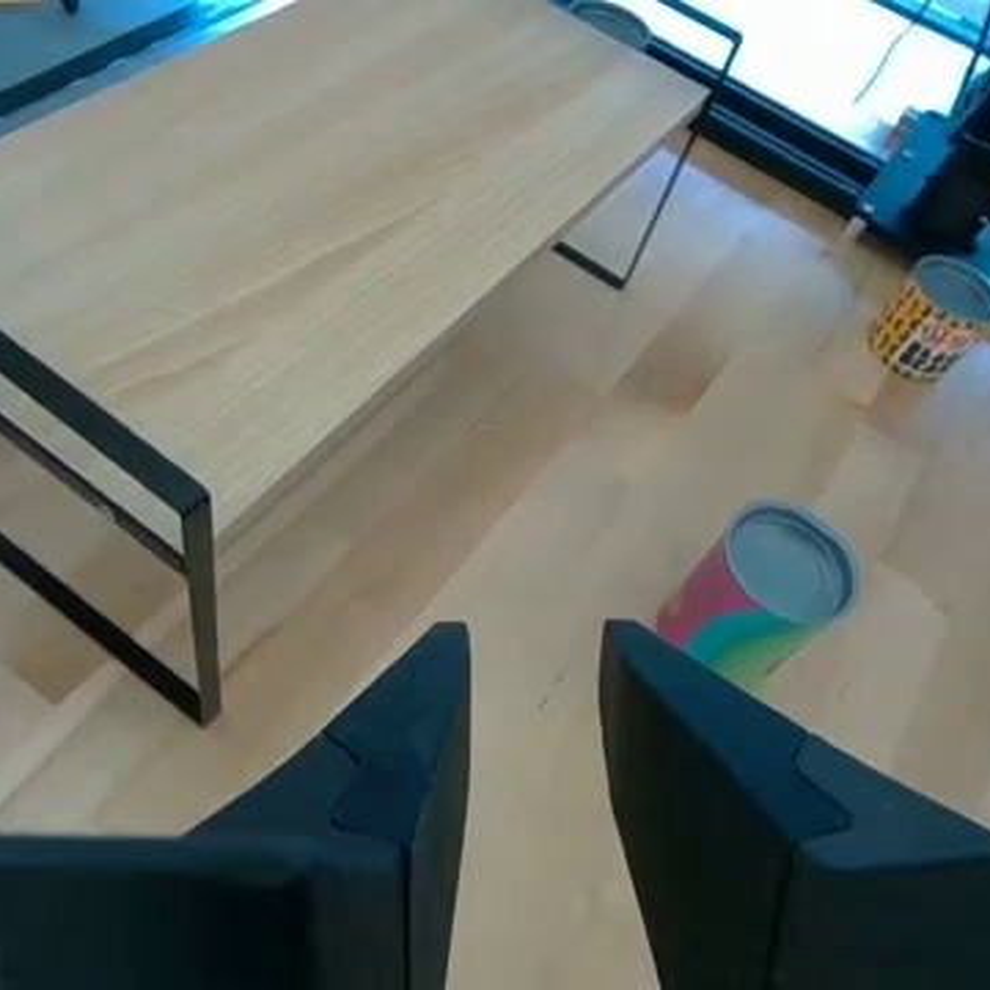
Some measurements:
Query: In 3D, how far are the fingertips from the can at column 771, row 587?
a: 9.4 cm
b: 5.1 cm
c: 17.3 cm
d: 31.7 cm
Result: d
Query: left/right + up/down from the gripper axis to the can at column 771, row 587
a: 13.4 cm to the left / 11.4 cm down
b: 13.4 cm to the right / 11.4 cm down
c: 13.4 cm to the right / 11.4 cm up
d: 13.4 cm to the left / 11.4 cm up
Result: b
